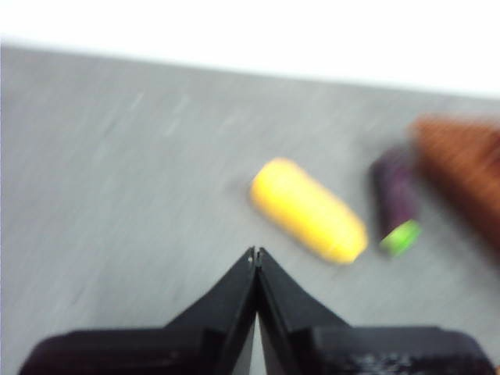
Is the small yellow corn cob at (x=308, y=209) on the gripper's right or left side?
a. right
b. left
a
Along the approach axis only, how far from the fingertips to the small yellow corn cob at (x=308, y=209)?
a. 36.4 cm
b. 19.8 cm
b
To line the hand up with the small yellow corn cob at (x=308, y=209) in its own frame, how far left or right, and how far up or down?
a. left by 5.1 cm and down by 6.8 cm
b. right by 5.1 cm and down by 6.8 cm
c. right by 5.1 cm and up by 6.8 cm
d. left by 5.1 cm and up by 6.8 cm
b
